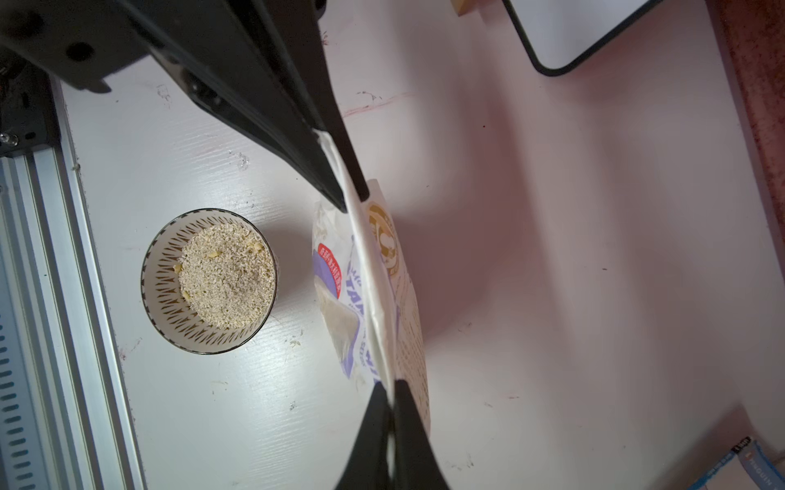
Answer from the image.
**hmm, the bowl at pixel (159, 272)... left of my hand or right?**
I'd say left.

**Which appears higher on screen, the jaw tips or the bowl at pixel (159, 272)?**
In the shot, the bowl at pixel (159, 272) appears higher than the jaw tips.

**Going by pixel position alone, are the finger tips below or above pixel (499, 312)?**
The finger tips appear below pixel (499, 312) in the camera image.

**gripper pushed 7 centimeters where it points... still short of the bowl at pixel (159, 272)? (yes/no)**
Yes.

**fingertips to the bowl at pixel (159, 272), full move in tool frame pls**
Shift 20.0 centimeters to the left, 4.2 centimeters down and 13.8 centimeters forward.

